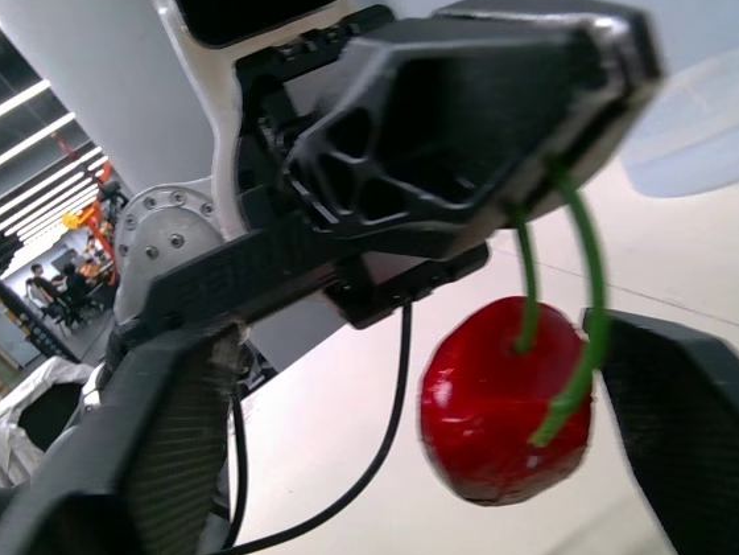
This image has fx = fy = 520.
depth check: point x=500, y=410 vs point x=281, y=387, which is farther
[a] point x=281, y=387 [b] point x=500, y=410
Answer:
a
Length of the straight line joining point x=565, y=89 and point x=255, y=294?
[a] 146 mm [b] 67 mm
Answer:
b
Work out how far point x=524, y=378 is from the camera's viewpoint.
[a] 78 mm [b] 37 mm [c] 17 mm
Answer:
a
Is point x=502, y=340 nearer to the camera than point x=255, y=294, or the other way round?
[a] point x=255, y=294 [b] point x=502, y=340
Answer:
b
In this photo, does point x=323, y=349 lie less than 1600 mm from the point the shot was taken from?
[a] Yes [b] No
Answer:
a
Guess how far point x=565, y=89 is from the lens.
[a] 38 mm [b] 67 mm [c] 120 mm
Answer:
b
